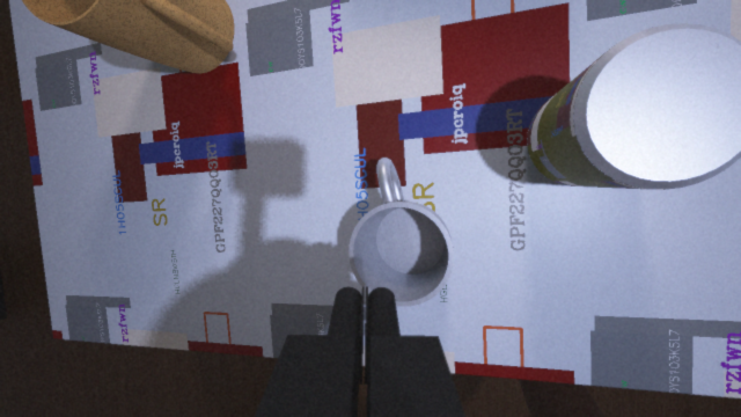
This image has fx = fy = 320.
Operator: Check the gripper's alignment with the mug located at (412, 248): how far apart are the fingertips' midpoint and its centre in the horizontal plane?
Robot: 12 millimetres
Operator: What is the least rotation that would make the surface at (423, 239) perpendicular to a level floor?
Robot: 90°
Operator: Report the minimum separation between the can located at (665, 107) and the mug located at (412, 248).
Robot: 80 millimetres
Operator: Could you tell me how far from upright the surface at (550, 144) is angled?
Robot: 0°
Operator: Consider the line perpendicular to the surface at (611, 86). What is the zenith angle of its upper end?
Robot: 0°
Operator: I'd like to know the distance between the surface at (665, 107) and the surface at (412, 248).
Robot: 185 millimetres
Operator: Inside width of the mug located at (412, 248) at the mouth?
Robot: 68 millimetres
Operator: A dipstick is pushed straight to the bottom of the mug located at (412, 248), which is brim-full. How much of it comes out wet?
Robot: 57 millimetres
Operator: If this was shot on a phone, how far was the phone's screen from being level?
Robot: 15°
